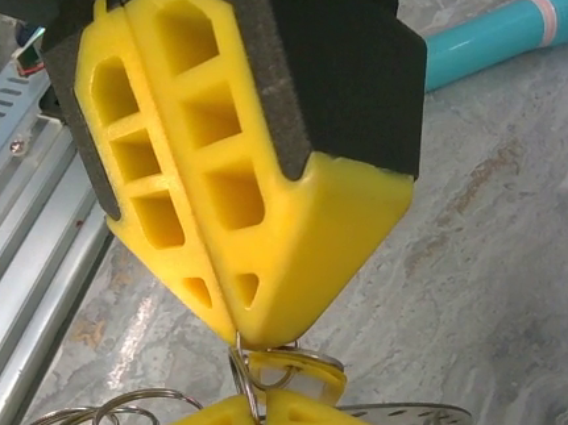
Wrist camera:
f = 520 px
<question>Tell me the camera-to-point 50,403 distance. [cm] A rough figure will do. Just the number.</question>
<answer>24</answer>
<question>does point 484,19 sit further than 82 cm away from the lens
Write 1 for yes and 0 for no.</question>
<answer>0</answer>
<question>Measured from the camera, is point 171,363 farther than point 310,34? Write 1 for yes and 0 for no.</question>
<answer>1</answer>
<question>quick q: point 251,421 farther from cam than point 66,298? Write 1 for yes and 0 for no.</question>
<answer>0</answer>
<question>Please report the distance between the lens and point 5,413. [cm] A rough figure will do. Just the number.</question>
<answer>24</answer>
